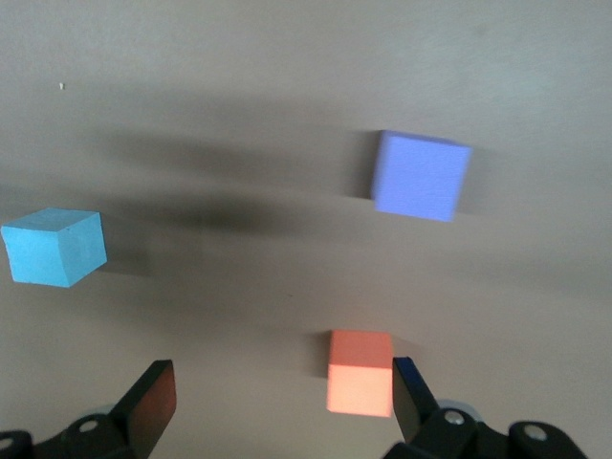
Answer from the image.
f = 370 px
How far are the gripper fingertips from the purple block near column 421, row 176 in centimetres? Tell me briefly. Something like 18.4 cm.
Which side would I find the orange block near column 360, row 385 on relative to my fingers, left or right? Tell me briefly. Right, judging by the image.
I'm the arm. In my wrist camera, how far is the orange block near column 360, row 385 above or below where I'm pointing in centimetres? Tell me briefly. About 11.6 cm down.
